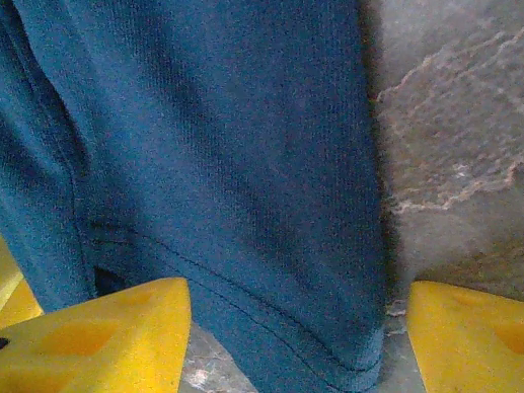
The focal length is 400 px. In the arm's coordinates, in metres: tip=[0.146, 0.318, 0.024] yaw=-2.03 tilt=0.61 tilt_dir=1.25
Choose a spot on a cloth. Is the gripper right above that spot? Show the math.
Cloth: at (170, 122)
Going straight down, the gripper lands at: (320, 272)
Offset right in the image ~ -0.044 m
Offset up in the image ~ 0.032 m
Image right, in the arm's axes = (cos(yaw), sin(yaw)) = (cos(-2.03), sin(-2.03)) = (-0.443, -0.896)
Image up, in the arm's axes = (-sin(yaw), cos(yaw)) = (0.896, -0.443)
Move = offset right * image right + offset up * image up = -0.044 * (-0.443, -0.896) + 0.032 * (0.896, -0.443) = (0.048, 0.025) m
Target = tip + move = (0.146, 0.318) + (0.048, 0.025) = (0.194, 0.343) m
Length of the move = sqrt(0.048**2 + 0.025**2) = 0.054 m
Lined up (within 0.02 m)? 0.054 >= 0.02, so no
